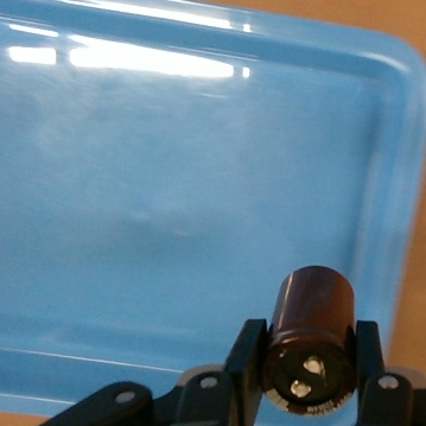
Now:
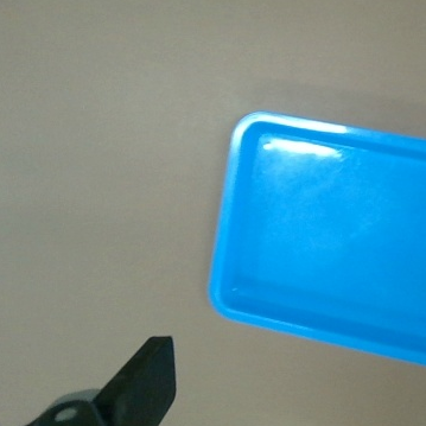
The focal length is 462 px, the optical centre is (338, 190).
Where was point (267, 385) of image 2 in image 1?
out of view
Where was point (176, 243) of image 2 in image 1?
out of view
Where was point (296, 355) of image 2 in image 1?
out of view
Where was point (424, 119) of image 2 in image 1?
out of view
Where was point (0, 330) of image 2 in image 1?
out of view
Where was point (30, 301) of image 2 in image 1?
out of view
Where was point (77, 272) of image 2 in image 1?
out of view
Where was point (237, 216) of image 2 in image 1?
out of view
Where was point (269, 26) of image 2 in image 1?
out of view
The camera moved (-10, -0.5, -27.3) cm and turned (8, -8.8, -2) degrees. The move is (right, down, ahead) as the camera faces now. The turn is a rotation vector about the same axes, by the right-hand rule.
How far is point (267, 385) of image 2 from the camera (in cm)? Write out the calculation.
Same point in image 1: out of view, so can't triangulate
Depth by eye ≈ 60.9 cm
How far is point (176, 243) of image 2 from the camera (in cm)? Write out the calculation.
Same point in image 1: out of view, so can't triangulate
Depth by eye ≈ 60.9 cm
